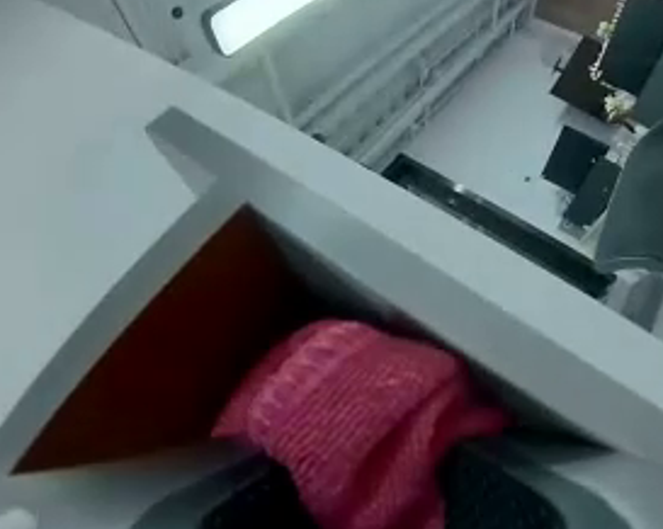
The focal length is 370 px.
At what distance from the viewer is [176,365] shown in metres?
0.098

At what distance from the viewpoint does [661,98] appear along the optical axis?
52.67 inches

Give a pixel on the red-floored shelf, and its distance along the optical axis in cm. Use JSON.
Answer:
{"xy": [144, 355], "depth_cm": 8.6}

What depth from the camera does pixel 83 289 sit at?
24.8 cm

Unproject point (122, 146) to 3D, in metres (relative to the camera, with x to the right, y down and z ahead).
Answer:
(-0.192, -0.103, 0.308)

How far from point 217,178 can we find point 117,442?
7.8 cm

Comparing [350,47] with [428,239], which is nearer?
[428,239]

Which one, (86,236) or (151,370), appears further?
(86,236)

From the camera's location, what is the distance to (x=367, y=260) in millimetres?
78

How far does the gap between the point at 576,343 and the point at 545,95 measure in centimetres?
448.6

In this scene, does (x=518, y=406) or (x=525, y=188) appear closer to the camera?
(x=518, y=406)

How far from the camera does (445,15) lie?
9.714ft

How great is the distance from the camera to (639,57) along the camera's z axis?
51.68 inches

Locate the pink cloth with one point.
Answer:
(353,438)

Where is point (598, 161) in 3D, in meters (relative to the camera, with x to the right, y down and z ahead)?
(1.893, -0.718, 2.135)

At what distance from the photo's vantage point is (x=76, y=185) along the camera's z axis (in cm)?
29.8

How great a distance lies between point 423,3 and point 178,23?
2262 mm

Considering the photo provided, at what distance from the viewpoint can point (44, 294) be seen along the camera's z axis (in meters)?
0.254

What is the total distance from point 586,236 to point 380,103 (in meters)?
2.254
